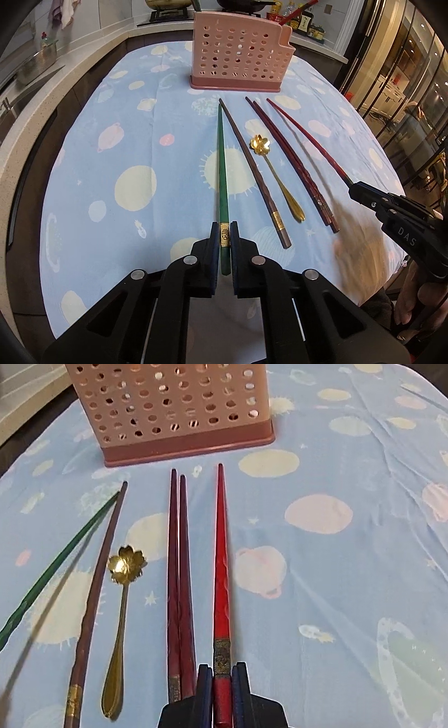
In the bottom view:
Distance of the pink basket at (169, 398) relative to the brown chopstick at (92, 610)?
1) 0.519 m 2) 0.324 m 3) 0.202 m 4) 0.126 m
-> 3)
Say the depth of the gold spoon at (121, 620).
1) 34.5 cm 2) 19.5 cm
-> 2)
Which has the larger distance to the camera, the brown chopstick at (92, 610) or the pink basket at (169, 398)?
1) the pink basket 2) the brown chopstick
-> 1)
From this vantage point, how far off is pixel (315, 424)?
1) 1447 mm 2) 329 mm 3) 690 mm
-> 2)
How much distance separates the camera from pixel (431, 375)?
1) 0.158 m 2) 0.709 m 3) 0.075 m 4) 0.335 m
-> 2)
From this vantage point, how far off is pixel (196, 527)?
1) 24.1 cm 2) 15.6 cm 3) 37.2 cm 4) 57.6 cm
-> 1)
